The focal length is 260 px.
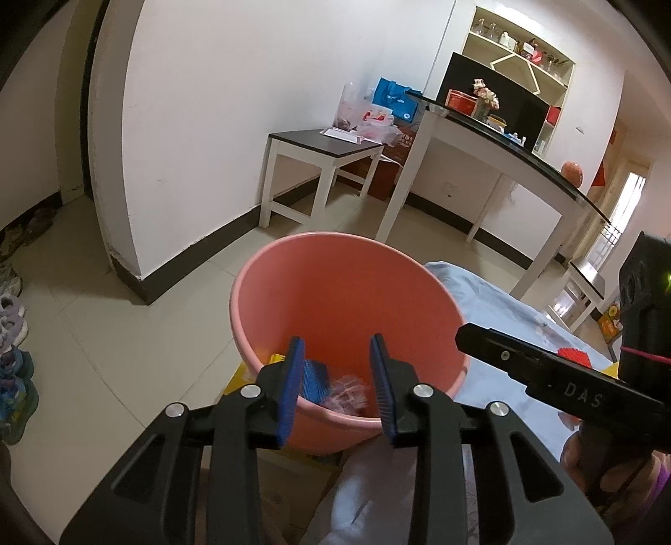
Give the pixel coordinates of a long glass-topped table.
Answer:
(524, 155)

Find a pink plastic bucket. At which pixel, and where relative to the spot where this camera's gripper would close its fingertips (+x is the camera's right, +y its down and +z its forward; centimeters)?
(336,294), offset (-0.1, -1.2, 20.1)

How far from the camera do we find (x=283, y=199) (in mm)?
1323

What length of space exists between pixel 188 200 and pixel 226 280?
32.2 cm

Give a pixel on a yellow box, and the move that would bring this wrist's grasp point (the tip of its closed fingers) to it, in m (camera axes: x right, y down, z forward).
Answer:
[239,377], offset (-0.151, 0.123, 0.230)

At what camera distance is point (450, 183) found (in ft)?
5.74

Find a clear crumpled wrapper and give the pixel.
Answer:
[346, 392]

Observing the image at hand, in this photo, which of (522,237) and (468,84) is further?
(522,237)

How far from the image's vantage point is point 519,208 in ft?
5.29

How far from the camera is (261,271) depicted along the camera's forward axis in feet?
0.81

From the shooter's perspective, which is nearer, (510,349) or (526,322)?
(510,349)

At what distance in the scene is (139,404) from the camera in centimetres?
46.3

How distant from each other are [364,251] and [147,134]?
1.938 ft

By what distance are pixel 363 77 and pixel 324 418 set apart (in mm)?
1868

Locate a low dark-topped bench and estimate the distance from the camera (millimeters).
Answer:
(323, 147), 922 millimeters

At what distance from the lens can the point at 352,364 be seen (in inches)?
14.43

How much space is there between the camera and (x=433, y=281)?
281 mm

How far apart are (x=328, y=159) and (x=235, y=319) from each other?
0.85 metres

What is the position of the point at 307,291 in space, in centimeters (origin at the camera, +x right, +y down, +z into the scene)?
(-3.7, 1.9, 32.3)

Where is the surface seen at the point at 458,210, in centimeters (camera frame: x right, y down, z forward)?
(95.6, -51.9, 183.6)

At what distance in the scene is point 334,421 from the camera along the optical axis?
0.457ft

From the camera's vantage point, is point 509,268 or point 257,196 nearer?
point 257,196
